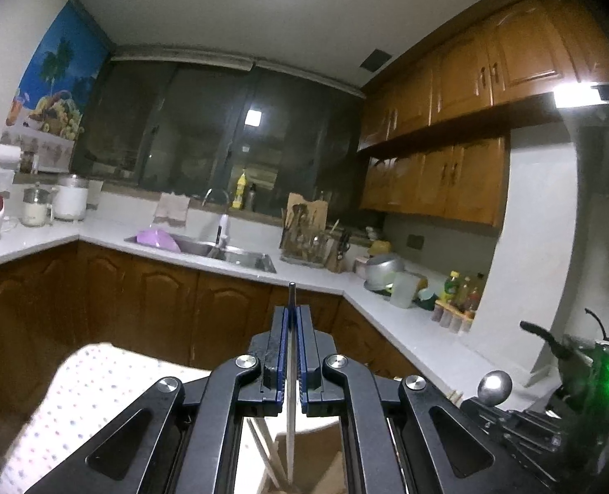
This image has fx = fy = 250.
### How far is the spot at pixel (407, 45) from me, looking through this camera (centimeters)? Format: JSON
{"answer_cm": 108}

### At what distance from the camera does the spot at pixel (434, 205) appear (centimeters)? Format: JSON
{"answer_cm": 109}

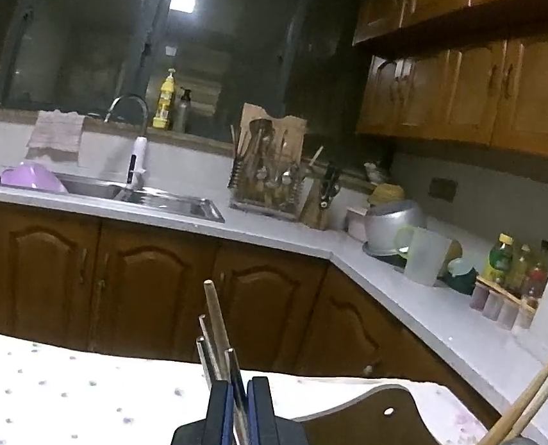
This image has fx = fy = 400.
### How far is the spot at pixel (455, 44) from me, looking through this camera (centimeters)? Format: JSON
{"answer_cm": 121}

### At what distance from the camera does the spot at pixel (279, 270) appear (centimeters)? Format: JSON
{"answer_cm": 123}

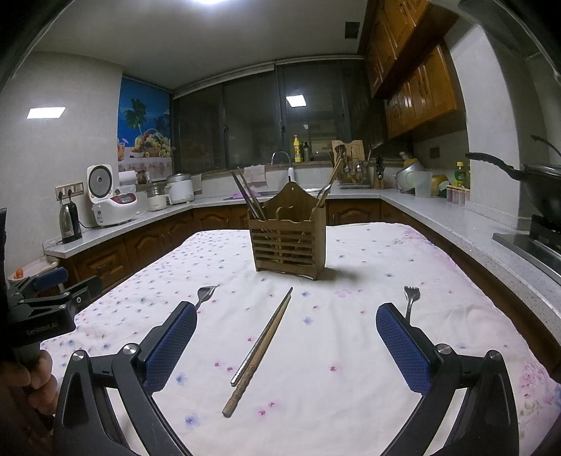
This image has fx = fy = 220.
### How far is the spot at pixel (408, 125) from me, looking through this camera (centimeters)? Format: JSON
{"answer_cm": 118}

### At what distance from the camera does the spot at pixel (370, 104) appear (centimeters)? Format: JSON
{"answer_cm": 170}

